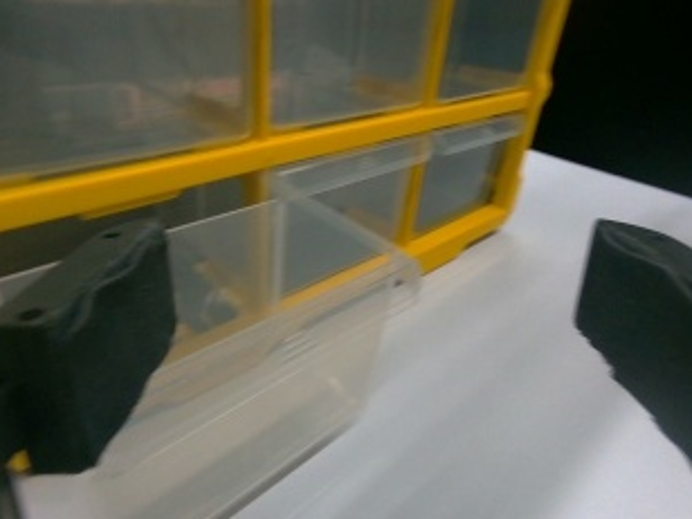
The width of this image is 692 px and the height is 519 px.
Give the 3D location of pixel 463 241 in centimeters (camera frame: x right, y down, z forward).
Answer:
(9.4, -1.4, 38.9)

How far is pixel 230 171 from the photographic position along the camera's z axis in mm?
208

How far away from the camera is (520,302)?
0.348 metres

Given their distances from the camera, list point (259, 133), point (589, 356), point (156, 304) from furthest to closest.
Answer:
point (589, 356) > point (259, 133) > point (156, 304)

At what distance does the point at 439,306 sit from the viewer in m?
0.335

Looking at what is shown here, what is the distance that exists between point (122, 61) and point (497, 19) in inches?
9.48

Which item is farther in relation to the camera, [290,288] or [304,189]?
[290,288]

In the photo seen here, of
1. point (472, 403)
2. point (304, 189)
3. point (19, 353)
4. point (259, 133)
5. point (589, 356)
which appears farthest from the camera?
point (589, 356)

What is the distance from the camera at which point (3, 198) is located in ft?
0.498

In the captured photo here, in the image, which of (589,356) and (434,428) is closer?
(434,428)

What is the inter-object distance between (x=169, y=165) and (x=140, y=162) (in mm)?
10

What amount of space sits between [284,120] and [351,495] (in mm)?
170

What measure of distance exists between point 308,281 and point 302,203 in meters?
0.060

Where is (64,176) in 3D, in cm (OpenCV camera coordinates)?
(-9.7, -2.9, 16.6)

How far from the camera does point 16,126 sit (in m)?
0.152

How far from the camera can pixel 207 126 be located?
0.198m

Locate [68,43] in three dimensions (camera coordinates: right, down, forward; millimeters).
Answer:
(-88, -69, 154)

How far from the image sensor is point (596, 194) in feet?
1.731

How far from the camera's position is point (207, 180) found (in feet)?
0.662

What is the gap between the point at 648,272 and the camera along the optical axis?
8.1cm

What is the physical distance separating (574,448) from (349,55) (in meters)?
0.225

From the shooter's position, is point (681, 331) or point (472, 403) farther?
point (472, 403)

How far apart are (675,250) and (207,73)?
0.169m
